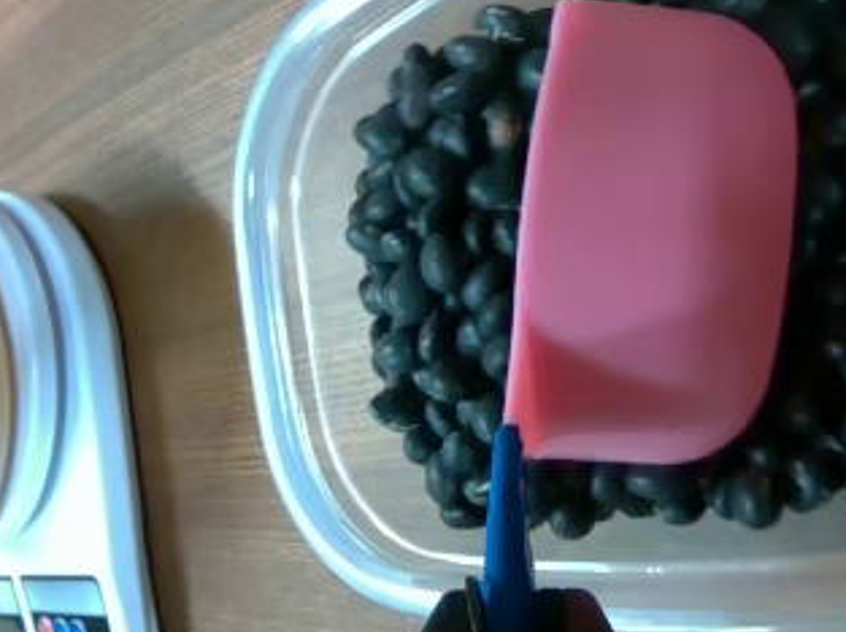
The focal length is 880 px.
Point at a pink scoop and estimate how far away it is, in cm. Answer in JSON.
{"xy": [666, 149], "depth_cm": 12.0}
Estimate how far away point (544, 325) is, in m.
0.12
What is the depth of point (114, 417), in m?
0.33
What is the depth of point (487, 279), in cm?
15.5
